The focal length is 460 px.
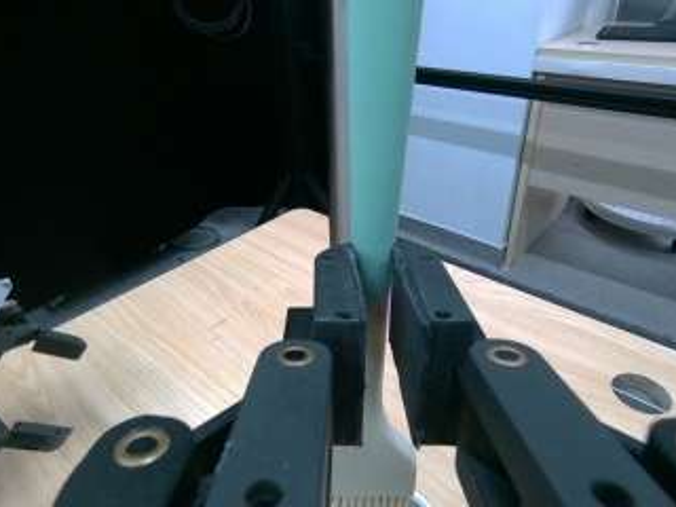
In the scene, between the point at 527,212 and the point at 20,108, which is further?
the point at 527,212

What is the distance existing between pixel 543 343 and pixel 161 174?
1.477m

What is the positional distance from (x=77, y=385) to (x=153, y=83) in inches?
50.90

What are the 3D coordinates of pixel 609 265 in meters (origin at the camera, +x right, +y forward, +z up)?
(0.980, 1.659, -0.042)

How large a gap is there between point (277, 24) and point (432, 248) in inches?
37.98

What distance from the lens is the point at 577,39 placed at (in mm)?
1396

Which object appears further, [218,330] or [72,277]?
[72,277]

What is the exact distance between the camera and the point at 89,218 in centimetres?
148.4

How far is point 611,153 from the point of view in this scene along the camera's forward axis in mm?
1325

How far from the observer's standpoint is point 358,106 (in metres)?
0.084

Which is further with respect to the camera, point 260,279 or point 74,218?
point 74,218

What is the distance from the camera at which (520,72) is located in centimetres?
137.1

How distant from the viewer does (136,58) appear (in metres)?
1.428

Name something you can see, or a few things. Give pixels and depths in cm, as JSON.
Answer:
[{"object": "green-handled brush", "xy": [372, 178], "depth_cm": 9.1}]

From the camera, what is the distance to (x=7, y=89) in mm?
1186

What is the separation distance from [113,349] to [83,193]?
1.125m

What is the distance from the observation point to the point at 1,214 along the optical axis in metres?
1.275

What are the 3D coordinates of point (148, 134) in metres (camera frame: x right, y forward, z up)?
(-0.644, 1.549, 0.406)
